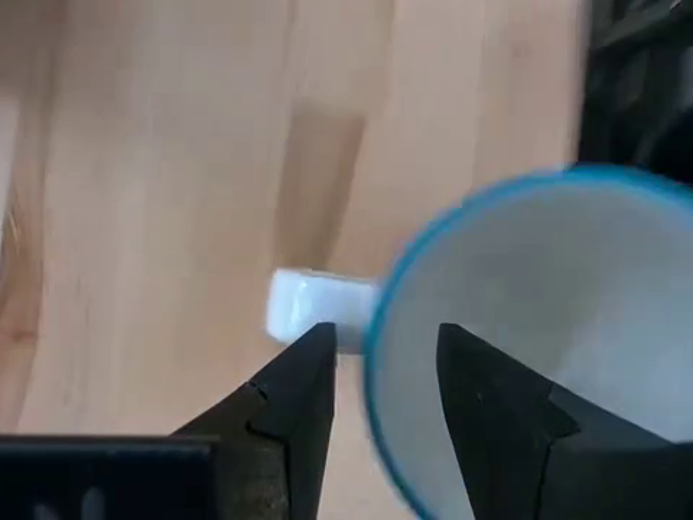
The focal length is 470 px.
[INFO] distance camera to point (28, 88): 0.164 meters
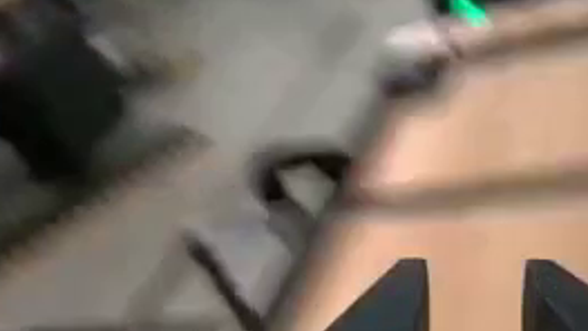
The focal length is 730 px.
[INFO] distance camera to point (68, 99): 3.726 meters
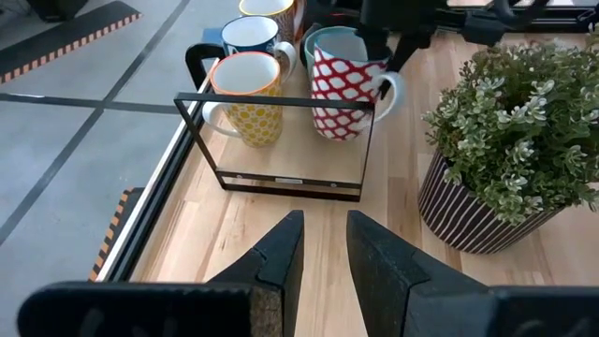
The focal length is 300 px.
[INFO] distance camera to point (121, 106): 1.973 meters
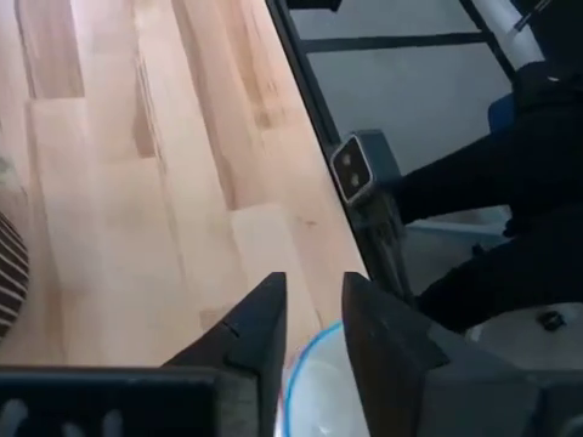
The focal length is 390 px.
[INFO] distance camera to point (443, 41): 1.845 meters
